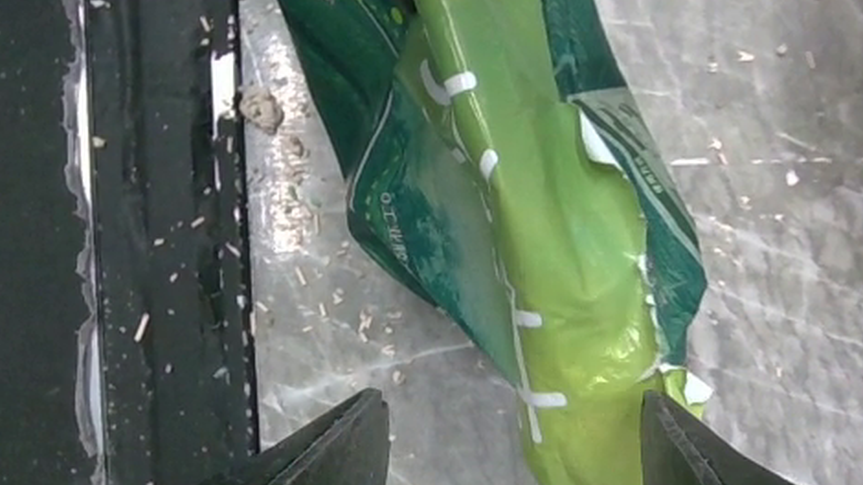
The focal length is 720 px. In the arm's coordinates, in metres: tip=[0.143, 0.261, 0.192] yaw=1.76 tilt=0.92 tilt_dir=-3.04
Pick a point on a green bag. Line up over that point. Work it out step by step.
Green bag: at (513, 195)
Going straight down, the gripper lands at: (507, 407)
Error right in the image ≈ 0.000 m
Error up in the image ≈ 0.042 m
Image right, in the arm's axes = (cos(yaw), sin(yaw)) = (cos(1.76), sin(1.76)) = (-0.188, 0.982)
Image up, in the arm's axes = (-sin(yaw), cos(yaw)) = (-0.982, -0.188)
Move = error right × image right + error up × image up = 0.000 × (-0.188, 0.982) + 0.042 × (-0.982, -0.188) = (-0.041, -0.008) m
Goal = tip + move = (0.143, 0.261) + (-0.041, -0.008) = (0.102, 0.253) m
Length of the move = √((-0.041)² + (-0.008)²) = 0.042 m
Lined up before moving (within 0.02 m)? 0.042 ≥ 0.02, so no
